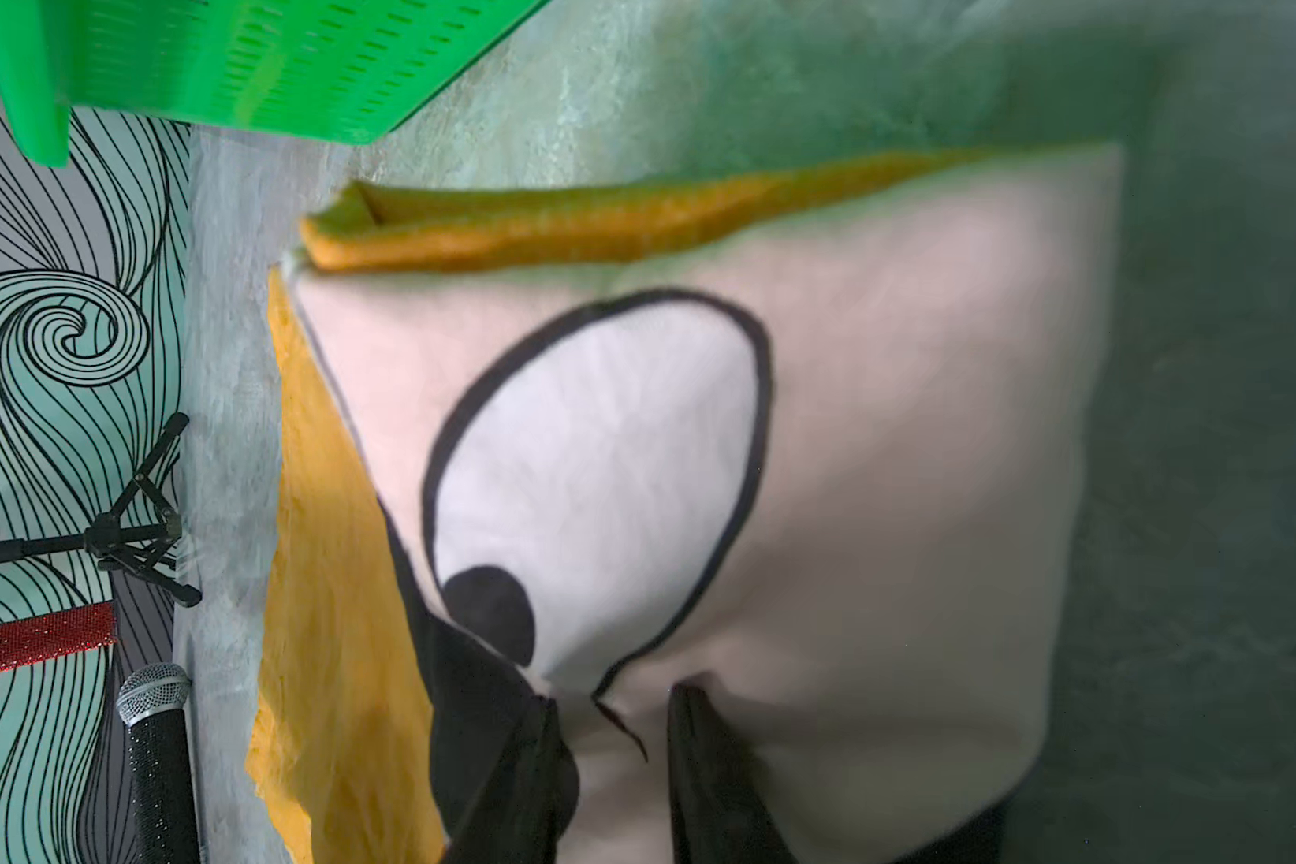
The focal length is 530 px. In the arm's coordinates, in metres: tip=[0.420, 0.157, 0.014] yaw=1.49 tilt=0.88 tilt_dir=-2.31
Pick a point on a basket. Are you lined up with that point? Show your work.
Basket: pixel (243, 38)
Going straight down, the gripper lands at: (597, 726)
Error right in the picture ~ -0.089 m
Error up in the picture ~ 0.141 m
Picture right, in the arm's axes = (cos(yaw), sin(yaw)) = (cos(1.49), sin(1.49)) = (0.081, 0.997)
Picture up, in the arm's axes = (-sin(yaw), cos(yaw)) = (-0.997, 0.081)
Move = error right * picture right + error up * picture up = -0.089 * (0.081, 0.997) + 0.141 * (-0.997, 0.081) = (-0.148, -0.077) m
Target = tip + move = (0.420, 0.157) + (-0.148, -0.077) = (0.272, 0.080) m
Distance to move = sqrt((-0.148)**2 + (-0.077)**2) = 0.167 m
Lined up (within 0.02 m)? 0.167 >= 0.02, so no
